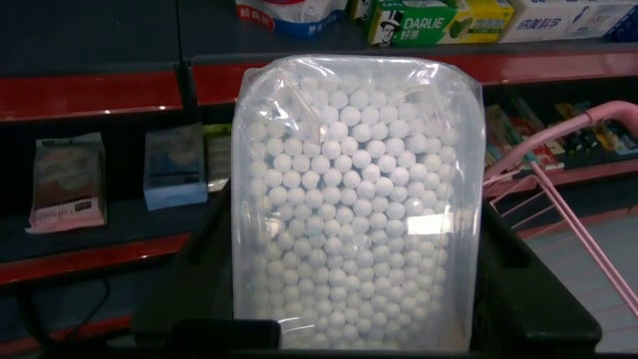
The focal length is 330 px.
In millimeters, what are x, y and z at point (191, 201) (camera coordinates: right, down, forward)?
(-267, 49, 689)

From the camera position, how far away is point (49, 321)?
0.881m

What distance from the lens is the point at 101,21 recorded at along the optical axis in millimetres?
348

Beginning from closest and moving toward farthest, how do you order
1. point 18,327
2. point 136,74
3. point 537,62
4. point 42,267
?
point 136,74 < point 537,62 < point 42,267 < point 18,327

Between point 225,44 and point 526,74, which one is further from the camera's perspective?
point 526,74

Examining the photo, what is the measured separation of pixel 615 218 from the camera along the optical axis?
152.2 centimetres

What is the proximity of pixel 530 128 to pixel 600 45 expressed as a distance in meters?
0.525

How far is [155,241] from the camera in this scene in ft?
2.180

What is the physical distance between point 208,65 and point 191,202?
1.386ft

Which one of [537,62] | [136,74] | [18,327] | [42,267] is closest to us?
[136,74]

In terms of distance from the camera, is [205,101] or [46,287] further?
[46,287]

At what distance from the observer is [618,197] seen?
145.9 cm

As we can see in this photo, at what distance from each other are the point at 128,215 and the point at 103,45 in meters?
0.433

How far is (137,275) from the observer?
0.978 m

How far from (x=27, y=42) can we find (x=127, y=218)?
0.422m

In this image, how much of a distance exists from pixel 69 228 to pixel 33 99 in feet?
1.347

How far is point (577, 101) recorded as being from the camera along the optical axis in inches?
42.39

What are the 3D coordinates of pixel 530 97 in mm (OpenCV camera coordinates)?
(671, -258, 1030)

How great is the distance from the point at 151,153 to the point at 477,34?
0.639m

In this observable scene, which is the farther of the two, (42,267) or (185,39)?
(42,267)

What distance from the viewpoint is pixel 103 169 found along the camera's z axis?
2.261ft

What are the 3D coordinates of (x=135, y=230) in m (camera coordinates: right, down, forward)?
(-0.370, 0.105, 0.656)

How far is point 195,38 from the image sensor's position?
35.2 centimetres
